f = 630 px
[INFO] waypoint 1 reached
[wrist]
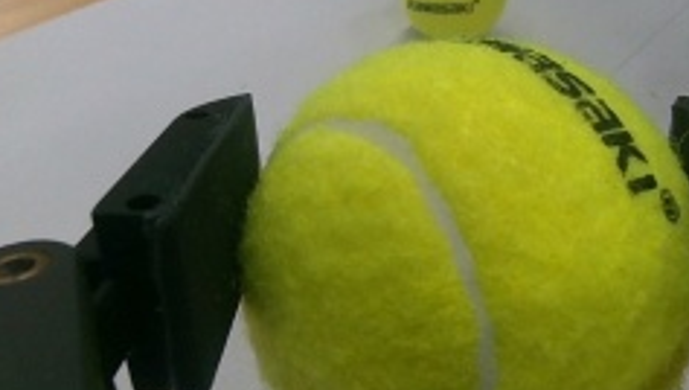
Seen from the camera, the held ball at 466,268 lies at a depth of 0.078 m.
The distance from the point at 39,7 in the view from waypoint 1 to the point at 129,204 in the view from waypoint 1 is 0.472 m.
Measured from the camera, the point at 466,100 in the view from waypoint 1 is 0.084 m away.
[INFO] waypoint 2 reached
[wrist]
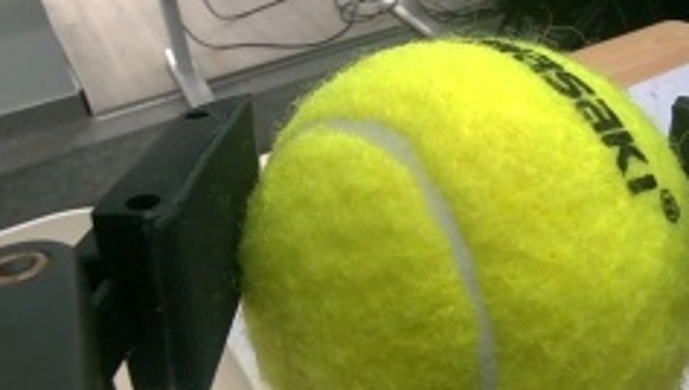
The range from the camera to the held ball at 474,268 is 0.077 m.
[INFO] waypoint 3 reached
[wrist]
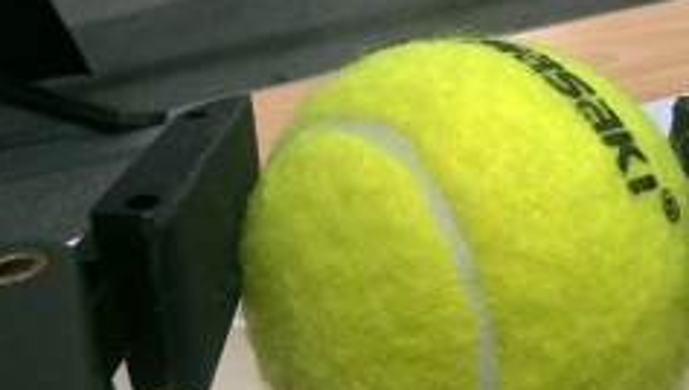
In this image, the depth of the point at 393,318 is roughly 0.081 m.
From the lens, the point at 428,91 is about 0.086 m away.
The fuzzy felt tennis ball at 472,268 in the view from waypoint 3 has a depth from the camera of 0.077 m.
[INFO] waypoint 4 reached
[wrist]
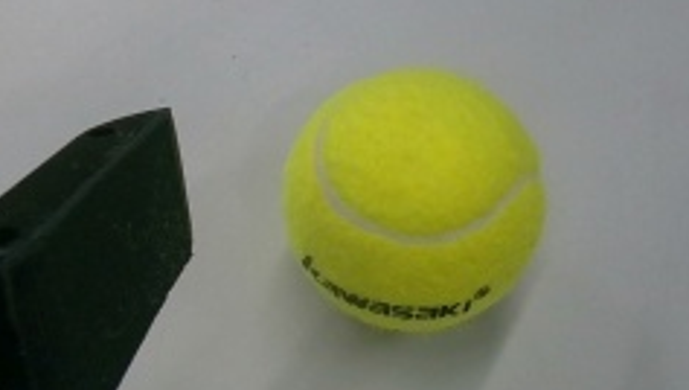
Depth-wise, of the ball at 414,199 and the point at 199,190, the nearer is the ball at 414,199.
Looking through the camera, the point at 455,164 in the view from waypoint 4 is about 0.133 m away.
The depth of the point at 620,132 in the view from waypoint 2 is 0.084 m.
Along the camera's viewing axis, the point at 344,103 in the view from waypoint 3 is 0.093 m out.
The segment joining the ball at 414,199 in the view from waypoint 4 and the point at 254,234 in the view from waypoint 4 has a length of 0.073 m.
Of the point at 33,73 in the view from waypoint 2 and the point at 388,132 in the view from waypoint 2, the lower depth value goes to the point at 388,132 in the view from waypoint 2.
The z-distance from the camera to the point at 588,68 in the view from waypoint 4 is 0.243 m.
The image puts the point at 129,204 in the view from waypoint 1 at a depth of 0.082 m.
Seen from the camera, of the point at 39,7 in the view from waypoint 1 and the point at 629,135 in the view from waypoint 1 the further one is the point at 39,7 in the view from waypoint 1.
